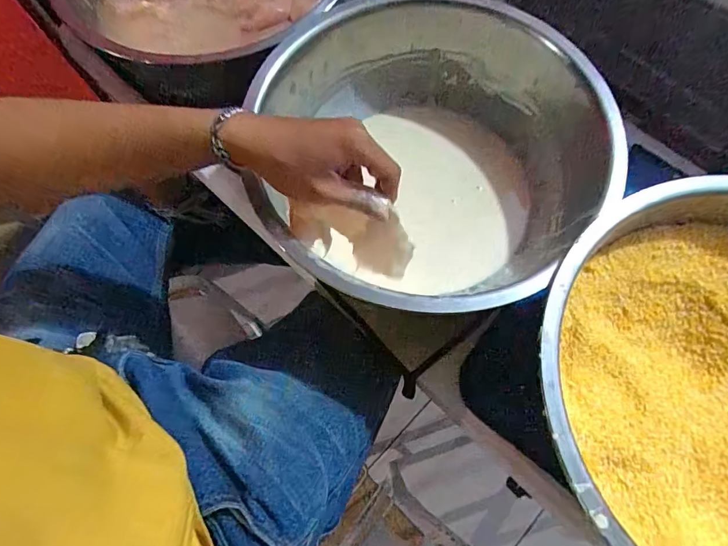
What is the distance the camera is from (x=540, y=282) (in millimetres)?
353

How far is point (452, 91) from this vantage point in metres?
0.571

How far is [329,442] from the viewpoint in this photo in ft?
1.385

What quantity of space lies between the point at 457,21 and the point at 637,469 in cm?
48.2

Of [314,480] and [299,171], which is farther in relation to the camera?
[314,480]

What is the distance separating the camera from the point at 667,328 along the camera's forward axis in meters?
0.419

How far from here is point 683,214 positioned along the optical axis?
1.334ft

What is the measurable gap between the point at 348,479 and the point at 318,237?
249 mm

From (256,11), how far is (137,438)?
1.729ft

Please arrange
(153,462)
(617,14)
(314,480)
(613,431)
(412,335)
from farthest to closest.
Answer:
(617,14) > (412,335) > (314,480) > (613,431) > (153,462)

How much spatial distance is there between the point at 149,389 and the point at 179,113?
0.789 feet

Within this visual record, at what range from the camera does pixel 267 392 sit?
1.344ft

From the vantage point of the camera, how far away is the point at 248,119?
0.335 meters

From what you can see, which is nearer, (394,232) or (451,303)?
(451,303)

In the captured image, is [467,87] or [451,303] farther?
[467,87]

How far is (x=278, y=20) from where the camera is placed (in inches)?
21.66

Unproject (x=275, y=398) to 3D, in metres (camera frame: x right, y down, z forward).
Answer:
(-0.083, 0.119, 0.408)

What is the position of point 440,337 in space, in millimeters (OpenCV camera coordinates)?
(84, 70, 466)

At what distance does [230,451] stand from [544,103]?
0.512 meters

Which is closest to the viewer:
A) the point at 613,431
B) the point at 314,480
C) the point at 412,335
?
the point at 613,431

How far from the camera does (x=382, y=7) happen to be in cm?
48.7

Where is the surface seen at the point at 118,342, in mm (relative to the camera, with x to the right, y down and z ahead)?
(-259, 73, 463)

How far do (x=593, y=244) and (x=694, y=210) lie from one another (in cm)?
13.5
